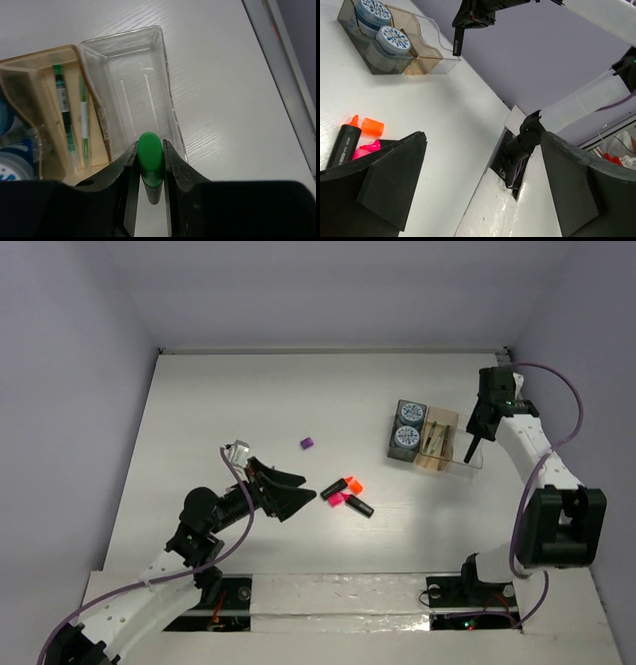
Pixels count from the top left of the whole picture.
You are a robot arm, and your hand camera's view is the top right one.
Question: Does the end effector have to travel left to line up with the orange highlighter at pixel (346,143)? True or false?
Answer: true

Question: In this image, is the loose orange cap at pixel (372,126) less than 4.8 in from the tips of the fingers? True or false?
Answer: false

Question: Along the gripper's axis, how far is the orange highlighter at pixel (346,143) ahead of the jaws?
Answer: about 67 mm

